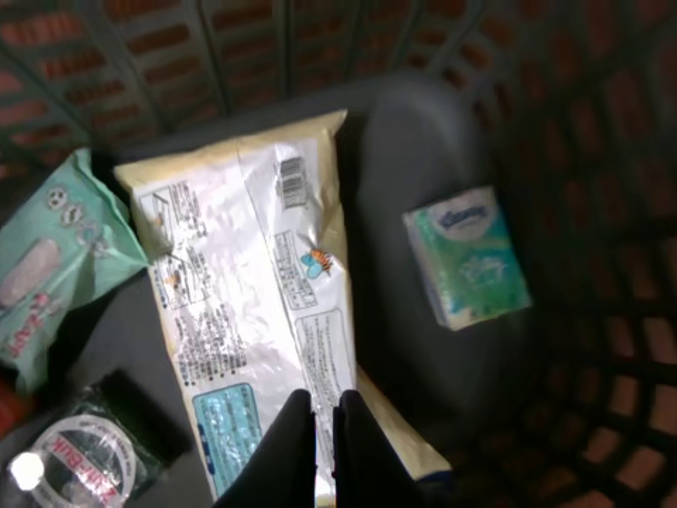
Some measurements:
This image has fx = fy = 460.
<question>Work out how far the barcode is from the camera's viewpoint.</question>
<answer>Judging by eye, the barcode is 23.6 centimetres from the camera.</answer>
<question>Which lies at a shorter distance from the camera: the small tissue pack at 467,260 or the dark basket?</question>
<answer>In the depth comparison of the small tissue pack at 467,260 and the dark basket, the closer one is the dark basket.</answer>
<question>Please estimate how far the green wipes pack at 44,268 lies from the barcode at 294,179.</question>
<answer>The distance of the green wipes pack at 44,268 from the barcode is about 13.3 centimetres.</answer>
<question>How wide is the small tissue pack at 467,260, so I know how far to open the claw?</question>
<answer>Width-wise, the small tissue pack at 467,260 comes in at 5.3 centimetres.</answer>
